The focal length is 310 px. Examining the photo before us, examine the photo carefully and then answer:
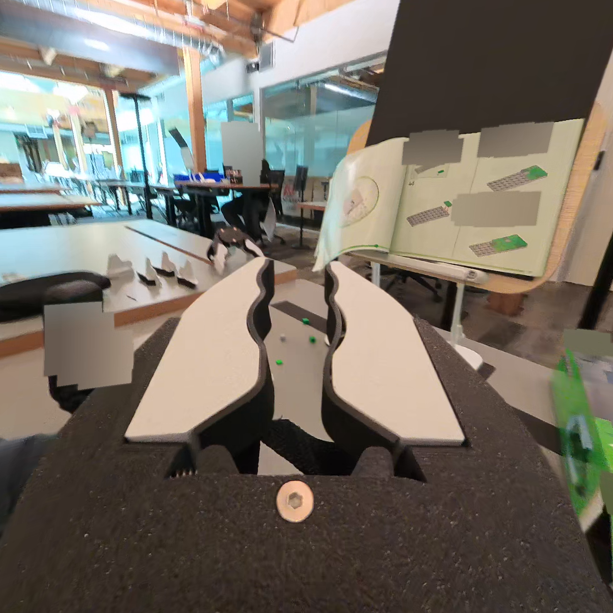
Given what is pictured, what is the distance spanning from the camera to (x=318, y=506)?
0.169 feet

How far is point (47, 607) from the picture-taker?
4.1 centimetres

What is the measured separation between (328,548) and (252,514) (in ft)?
0.040

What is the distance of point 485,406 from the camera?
72 mm

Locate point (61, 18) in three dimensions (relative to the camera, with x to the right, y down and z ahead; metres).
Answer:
(-3.024, -3.567, 3.512)

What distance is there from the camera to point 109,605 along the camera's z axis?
4.1 centimetres

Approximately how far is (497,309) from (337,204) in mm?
2292

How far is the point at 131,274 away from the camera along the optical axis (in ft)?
2.562

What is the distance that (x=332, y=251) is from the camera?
474 mm

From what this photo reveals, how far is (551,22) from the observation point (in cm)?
35.0

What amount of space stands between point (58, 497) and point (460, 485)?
69mm

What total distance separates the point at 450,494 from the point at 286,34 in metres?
6.195

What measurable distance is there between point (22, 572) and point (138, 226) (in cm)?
164.7

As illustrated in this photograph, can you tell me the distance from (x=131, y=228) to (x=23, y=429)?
50.01 inches

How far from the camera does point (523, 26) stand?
0.368 meters

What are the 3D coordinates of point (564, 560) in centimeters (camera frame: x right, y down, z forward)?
(3.9, 3.8, 5.1)

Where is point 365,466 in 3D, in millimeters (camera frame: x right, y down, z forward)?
(11, 29, 60)

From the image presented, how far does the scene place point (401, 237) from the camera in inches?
18.07
